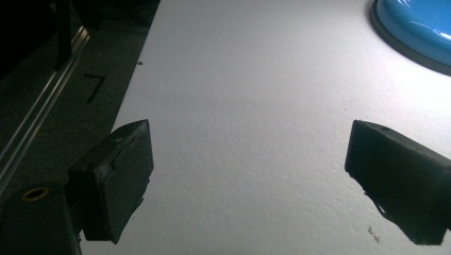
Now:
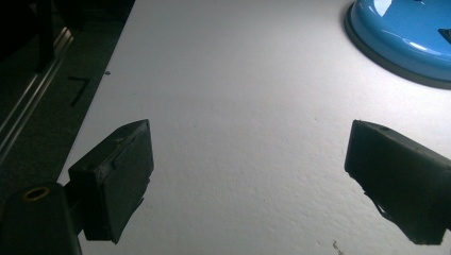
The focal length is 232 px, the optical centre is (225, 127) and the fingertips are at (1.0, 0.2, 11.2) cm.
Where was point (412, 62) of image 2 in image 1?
[442, 53]
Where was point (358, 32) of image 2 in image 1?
[385, 24]
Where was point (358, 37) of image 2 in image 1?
[385, 29]
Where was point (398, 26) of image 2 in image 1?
[427, 16]
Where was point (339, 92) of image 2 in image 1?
[368, 84]
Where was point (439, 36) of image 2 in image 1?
out of view
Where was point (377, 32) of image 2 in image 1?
[405, 23]
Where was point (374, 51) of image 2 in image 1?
[402, 43]
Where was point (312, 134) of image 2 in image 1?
[341, 123]
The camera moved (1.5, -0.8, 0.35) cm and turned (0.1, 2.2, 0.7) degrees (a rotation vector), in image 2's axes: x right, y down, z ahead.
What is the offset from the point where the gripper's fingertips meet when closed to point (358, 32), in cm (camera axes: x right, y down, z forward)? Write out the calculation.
Same point in image 1: (385, 24)
Lens distortion: small
Corrected for the turn = (385, 24) rotated by (-0.1, -2.2, -0.7) degrees = (371, 25)
Parallax in x = 371 - 358 = 13 px
Pixels from centre = 371 - 225 = 146 px
Depth = (focal length * move right - pixels from centre * move ahead) / parallax = (232 * 1.5 - 146 * 0.35) / 13 = (348 - 51.1) / 13 = 296.9 / 13 = 22.8 cm
Right of the camera: about 13.3 cm
Down from the camera: about -9.5 cm
Offset = (right, down, depth) - fingertips = (13.3, -9.5, 22.8) - (1.0, 0.2, 11.2) = (12.3, -9.7, 11.6) cm
Would the fingertips close on that exact spot? no
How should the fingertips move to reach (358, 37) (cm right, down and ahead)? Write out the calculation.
Same point in image 1: (385, 29)
Lens distortion: small
Corrected for the turn = (385, 29) rotated by (-0.1, -2.2, -0.7) degrees = (371, 30)
Parallax in x = 371 - 358 = 13 px
Pixels from centre = 371 - 225 = 146 px
Depth = (focal length * move right - pixels from centre * move ahead) / parallax = (232 * 1.5 - 146 * 0.35) / 13 = (348 - 51.1) / 13 = 296.9 / 13 = 22.8 cm
Right of the camera: about 13.3 cm
Down from the camera: about -9.0 cm
Offset = (right, down, depth) - fingertips = (13.3, -9.0, 22.8) - (1.0, 0.2, 11.2) = (12.3, -9.2, 11.6) cm
Would the fingertips close on that exact spot? no
